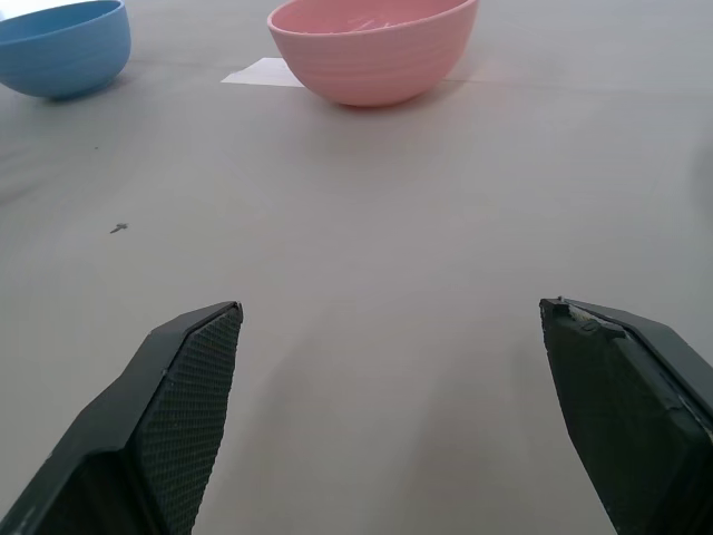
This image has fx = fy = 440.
- Taking 0.21 metres as the threshold, is the surface at (293, 336) beyond it from the camera? (yes/no)
- No.
- farther from camera: the surface at (354, 49) or the surface at (162, 93)?
- The surface at (162, 93).
- Check the photo: how much farther is the surface at (328, 418) than the surface at (671, 414)? A rough figure will do.
- 0.06 metres.
- Distance of the surface at (436, 389) from the lens? A rough figure will do.
- 0.12 metres.
- please estimate depth for the surface at (27, 21)
A rough figure will do.
- 0.40 metres.
- Tell me the distance between the surface at (436, 389) and the surface at (354, 49). A rough figure will do.
- 0.18 metres.
